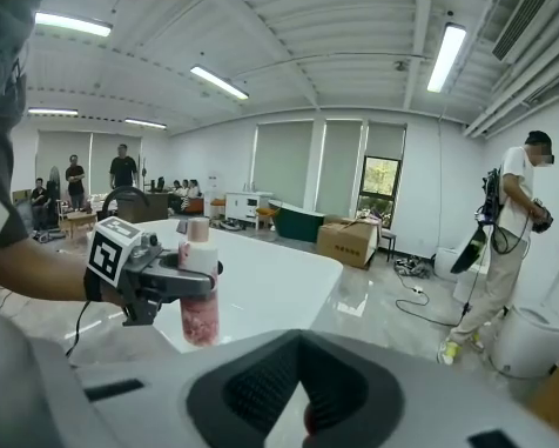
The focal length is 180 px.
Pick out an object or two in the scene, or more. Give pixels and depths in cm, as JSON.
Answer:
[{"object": "bottle", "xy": [200, 321], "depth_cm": 26.0}]

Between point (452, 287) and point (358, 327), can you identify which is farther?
point (452, 287)

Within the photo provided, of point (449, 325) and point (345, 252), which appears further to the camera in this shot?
point (345, 252)

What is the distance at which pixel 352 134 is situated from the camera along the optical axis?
10.742 feet

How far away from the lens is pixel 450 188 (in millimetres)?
2355

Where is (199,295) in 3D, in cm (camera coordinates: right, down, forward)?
(-12.2, 10.3, 24.5)

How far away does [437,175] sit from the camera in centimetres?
248.0

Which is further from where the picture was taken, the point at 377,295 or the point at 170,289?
the point at 377,295

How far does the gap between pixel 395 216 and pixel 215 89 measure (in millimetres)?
4404

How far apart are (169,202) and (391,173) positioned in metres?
5.88

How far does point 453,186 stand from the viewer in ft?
7.59

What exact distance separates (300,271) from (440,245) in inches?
131.84

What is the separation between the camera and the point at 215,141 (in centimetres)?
485.5

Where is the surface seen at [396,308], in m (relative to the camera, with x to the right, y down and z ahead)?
(1.057, 0.767, 1.286)

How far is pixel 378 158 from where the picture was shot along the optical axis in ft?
10.31

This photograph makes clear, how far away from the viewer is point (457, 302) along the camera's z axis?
1.26 meters

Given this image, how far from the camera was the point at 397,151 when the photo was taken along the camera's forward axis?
9.602 feet

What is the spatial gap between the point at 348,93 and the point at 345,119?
54.5 cm
